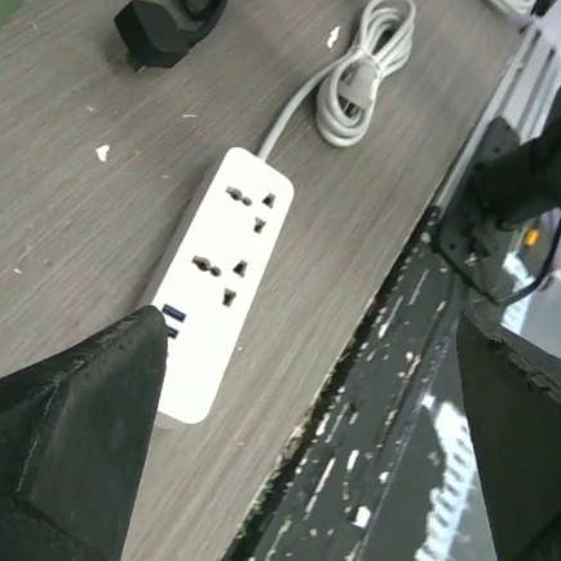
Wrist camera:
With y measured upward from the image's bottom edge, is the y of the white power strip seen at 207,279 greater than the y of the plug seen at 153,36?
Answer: no
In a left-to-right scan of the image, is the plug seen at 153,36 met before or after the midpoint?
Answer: before
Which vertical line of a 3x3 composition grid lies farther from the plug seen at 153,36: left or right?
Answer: right
